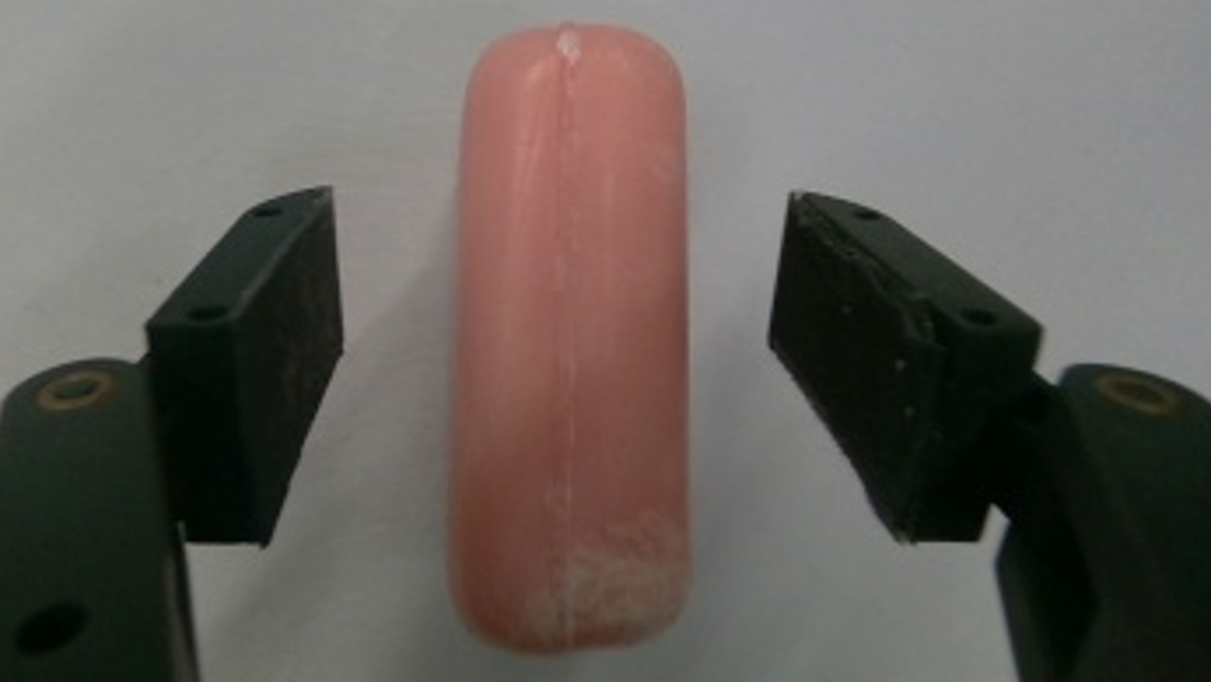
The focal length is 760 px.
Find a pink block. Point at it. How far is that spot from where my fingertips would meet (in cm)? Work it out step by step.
Where the fingertips would meet: pixel (544, 229), depth ≈ 10.8 cm
Pink block: pixel (568, 540), depth ≈ 8.6 cm
Forward = object depth - fingertip depth = 8.6 - 10.8 = -2.2 cm
Right of the fingertips ≈ 0.2 cm
Down from the fingertips ≈ 3.6 cm
Total distance = √(forward² + right² + down²) = √((-2.2)² + 0.2² + 3.6²) = 4.2 cm
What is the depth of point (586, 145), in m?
0.09
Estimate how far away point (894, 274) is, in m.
0.08
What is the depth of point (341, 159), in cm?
14.7
